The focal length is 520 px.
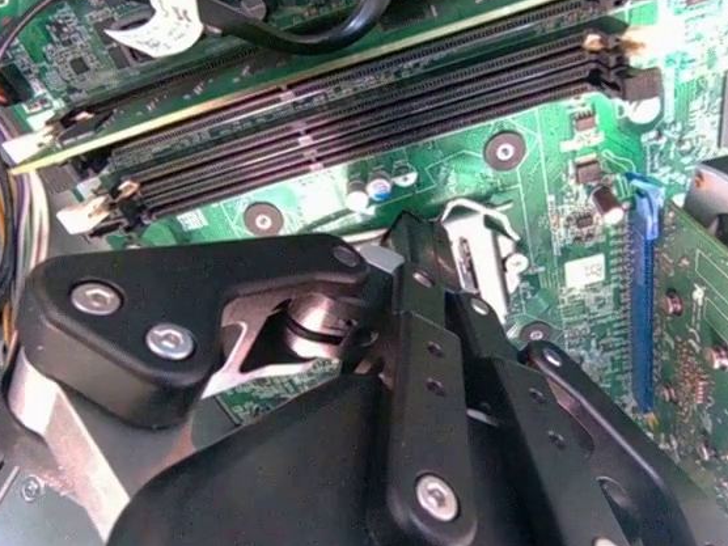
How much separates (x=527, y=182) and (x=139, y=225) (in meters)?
0.115

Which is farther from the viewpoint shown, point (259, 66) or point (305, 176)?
point (305, 176)

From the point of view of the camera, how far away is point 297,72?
10.1cm

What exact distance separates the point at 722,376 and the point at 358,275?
0.105m

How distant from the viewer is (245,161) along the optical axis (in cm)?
14.7

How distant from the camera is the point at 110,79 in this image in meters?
0.138

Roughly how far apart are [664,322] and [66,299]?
0.548 feet

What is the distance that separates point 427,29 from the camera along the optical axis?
99 millimetres

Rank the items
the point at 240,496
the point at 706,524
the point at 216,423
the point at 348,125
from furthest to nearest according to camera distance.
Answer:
the point at 216,423 > the point at 348,125 > the point at 706,524 > the point at 240,496

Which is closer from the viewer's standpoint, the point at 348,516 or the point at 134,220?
the point at 348,516

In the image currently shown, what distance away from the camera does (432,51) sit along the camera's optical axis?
0.130 m

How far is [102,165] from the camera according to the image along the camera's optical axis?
141mm

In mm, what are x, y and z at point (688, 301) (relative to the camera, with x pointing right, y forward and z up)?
(92, 144, -8)

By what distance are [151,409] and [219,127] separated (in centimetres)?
9.3

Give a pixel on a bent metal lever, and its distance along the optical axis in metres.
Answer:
(494, 212), 0.161 metres

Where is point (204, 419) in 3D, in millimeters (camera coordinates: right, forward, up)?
(-65, 215, -60)

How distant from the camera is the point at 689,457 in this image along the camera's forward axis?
17.4cm

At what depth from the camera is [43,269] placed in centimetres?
7.2
